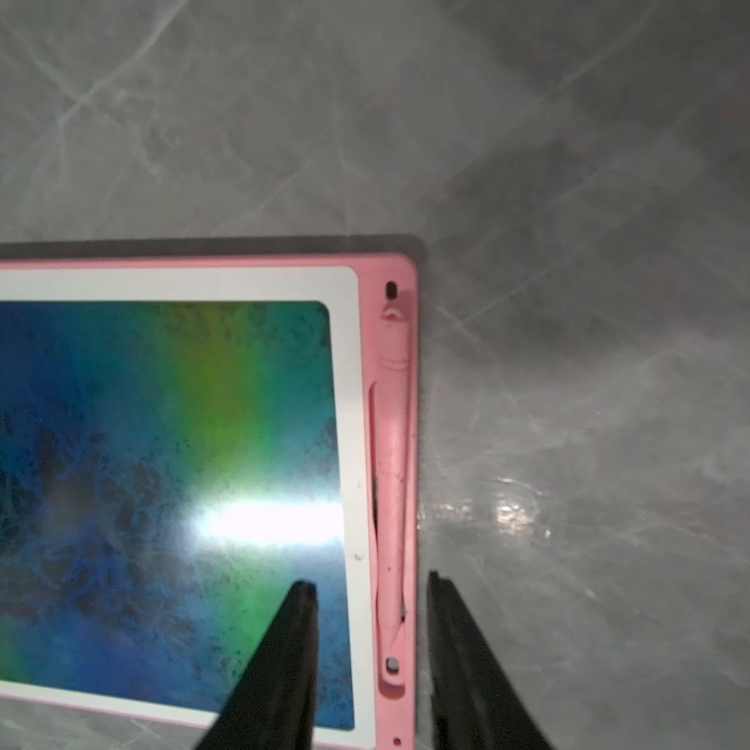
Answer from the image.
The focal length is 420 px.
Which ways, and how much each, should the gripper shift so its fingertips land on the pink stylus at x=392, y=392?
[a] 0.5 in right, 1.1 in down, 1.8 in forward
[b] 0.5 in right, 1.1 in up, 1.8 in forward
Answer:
b
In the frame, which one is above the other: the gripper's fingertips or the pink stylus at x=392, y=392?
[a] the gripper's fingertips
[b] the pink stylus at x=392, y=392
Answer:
b
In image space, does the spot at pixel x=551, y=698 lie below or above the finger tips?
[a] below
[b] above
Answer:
a
